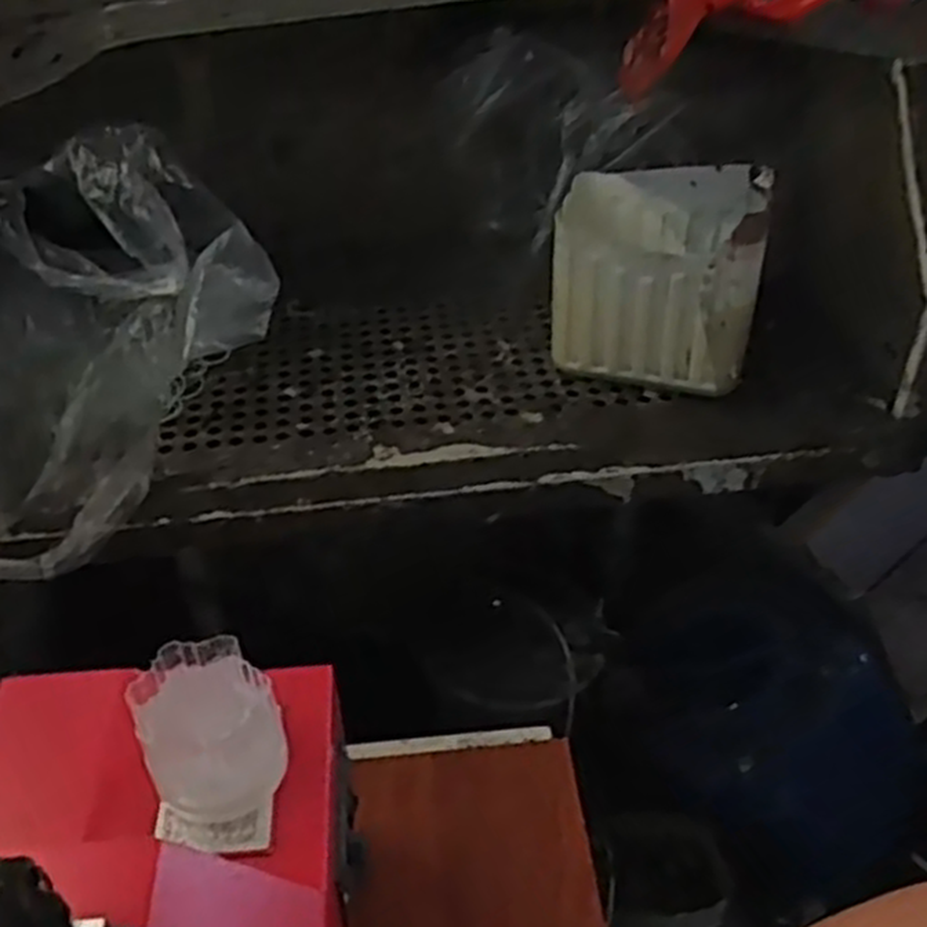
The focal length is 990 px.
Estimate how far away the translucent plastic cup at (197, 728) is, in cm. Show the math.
Opposite edges: (207, 639), (206, 821)
Physical span ≈ 10.2 cm
Apparent span = √((207 - 206)² + (821 - 639)²) = 182 px
Distance from the camera = focal length · physical span / apparent span = 990 · 10.2 / 182 = 55.5 cm
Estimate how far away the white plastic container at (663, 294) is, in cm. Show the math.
Opposite edges: (661, 168), (663, 388)
Physical span ≈ 21.5 cm
Apparent span = √((663 - 661)² + (388 - 168)²) = 220 px
Distance from the camera = focal length · physical span / apparent span = 990 · 21.5 / 220 = 96.8 cm
